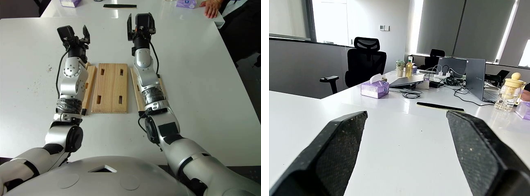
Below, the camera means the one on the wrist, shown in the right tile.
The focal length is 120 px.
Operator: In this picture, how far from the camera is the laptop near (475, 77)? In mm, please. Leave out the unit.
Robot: 804
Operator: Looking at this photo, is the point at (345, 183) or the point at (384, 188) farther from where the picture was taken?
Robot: point at (384, 188)
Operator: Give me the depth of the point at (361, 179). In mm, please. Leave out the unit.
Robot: 215
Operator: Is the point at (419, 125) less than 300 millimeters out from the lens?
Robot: Nope
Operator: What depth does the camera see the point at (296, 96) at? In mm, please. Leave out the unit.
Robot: 490
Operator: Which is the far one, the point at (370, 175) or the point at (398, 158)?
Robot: point at (398, 158)
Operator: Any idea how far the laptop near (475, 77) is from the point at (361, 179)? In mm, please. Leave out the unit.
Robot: 854
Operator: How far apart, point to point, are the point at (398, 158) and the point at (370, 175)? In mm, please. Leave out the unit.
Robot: 65
